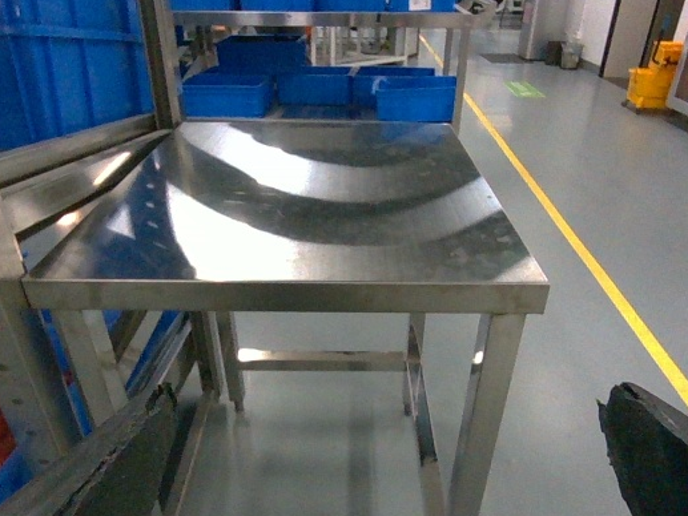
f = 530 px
At what distance from the camera does point <228, 454> appear, in cm? A rough figure will do. Format: JSON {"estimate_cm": 133}
Is point <136, 85> farther from the camera than the tabletop @ <301, 213>, or is it the other way around? Format: JSON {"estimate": "point <136, 85>"}
What distance is point <37, 506> from the camera at, in cm? A rough figure will do. Format: JSON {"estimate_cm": 7}
